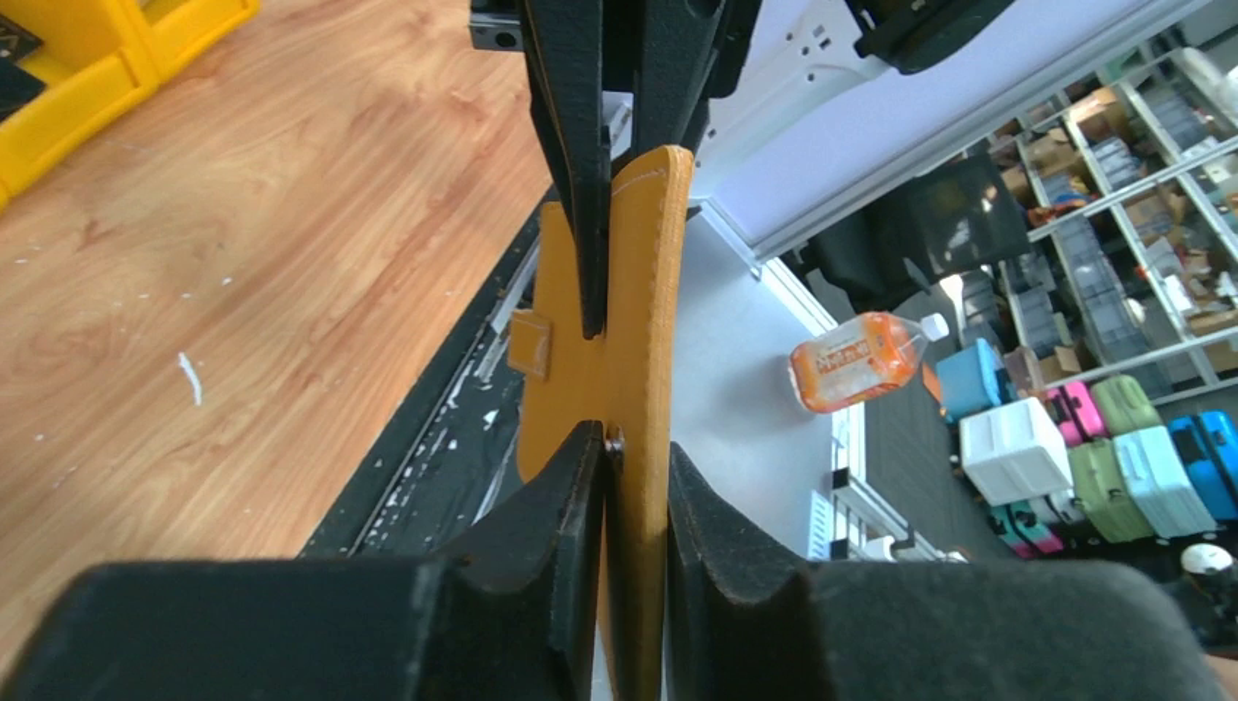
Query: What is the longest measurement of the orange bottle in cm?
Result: 20.3 cm
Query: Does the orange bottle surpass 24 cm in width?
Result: No
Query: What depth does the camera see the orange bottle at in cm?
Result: 80.1 cm
